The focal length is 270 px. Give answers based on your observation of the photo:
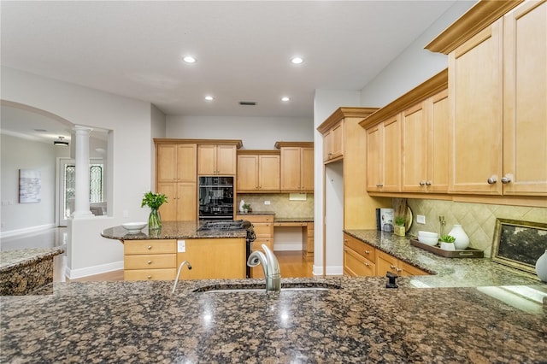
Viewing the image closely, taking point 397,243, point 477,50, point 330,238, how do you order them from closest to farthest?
point 477,50
point 397,243
point 330,238

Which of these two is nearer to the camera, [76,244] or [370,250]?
[370,250]

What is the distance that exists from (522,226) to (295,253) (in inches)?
172

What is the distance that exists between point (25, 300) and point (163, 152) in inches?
181

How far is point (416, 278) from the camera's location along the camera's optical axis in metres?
1.54

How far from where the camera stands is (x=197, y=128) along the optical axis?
19.6 ft

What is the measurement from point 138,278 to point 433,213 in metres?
3.07

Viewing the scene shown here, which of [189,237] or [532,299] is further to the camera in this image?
[189,237]

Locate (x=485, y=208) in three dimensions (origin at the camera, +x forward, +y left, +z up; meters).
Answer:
(2.06, -1.63, -0.21)

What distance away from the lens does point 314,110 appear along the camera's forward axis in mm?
4426

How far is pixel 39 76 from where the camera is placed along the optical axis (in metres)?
3.77

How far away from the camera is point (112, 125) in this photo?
458 centimetres

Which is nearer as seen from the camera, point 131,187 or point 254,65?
point 254,65

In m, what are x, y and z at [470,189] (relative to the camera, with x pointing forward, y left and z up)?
(1.58, -1.17, -0.04)

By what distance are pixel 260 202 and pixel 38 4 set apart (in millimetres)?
4575

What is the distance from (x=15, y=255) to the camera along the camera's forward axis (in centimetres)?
124

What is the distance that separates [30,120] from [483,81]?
26.7ft

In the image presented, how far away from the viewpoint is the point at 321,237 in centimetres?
429

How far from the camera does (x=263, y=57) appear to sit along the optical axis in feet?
10.9

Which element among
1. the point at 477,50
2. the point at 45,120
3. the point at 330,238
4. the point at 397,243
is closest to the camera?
the point at 477,50

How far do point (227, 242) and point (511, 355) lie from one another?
2420 millimetres

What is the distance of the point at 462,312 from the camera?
90cm

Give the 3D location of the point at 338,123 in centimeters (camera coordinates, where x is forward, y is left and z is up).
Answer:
(360, -87, 79)
